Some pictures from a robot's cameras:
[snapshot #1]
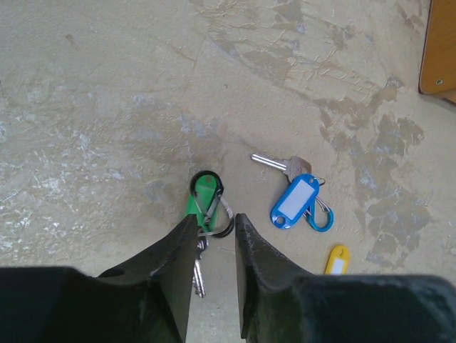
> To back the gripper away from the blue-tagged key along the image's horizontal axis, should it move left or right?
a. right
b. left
b
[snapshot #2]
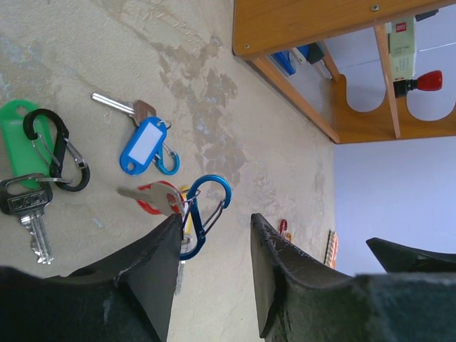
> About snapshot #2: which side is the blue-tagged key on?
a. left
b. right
a
